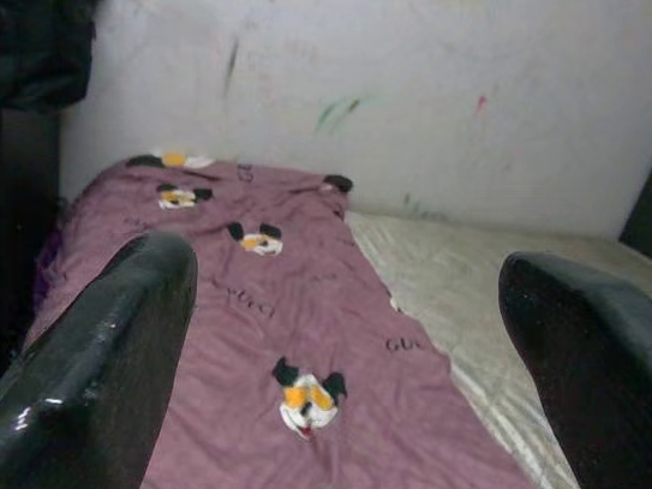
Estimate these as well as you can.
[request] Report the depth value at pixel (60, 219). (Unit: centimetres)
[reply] 118.8 centimetres
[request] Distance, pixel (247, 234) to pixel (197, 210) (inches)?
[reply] 5.1 inches
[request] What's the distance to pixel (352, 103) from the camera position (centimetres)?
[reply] 131.5 centimetres
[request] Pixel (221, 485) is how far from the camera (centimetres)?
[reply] 52.6 centimetres
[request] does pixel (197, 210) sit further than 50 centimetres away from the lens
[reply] yes
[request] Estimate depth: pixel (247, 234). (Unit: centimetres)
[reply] 103.7 centimetres
